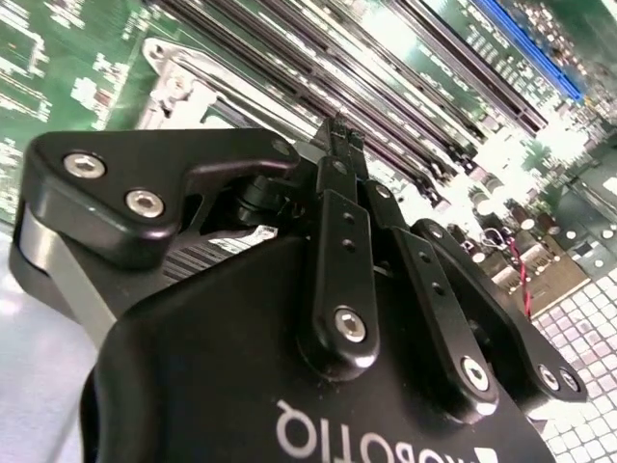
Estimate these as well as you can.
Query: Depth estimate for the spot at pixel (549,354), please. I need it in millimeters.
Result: The depth is 99 millimeters.
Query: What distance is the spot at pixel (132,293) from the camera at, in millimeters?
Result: Around 71 millimeters.
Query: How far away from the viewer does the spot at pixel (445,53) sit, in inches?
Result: Looks like 5.9 inches.
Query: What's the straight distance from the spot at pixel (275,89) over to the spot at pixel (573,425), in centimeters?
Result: About 18.6 centimeters apart.
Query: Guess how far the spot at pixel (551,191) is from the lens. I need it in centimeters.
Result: I'd estimate 19.1 centimeters.
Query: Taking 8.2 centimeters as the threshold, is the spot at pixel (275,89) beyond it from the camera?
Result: yep
